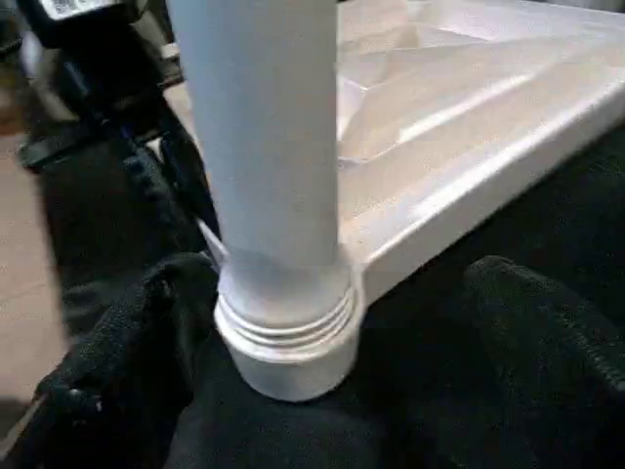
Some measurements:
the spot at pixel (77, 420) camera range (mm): 48
